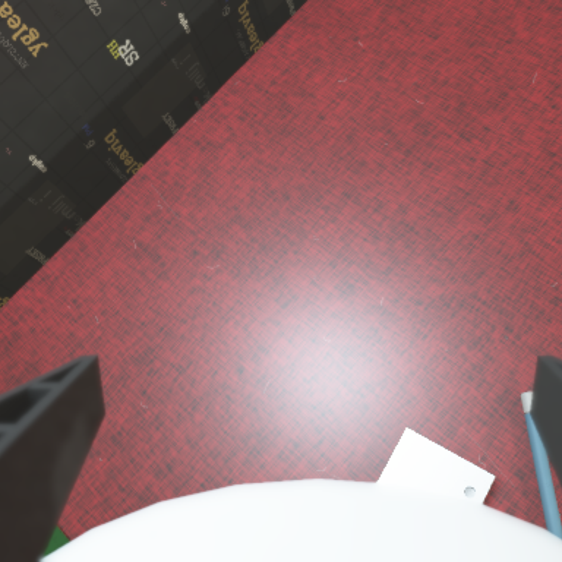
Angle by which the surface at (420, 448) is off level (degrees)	0 deg
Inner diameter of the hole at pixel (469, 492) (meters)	0.007 m
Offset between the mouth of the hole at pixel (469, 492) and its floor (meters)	0.007 m
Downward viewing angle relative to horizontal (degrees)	63 deg
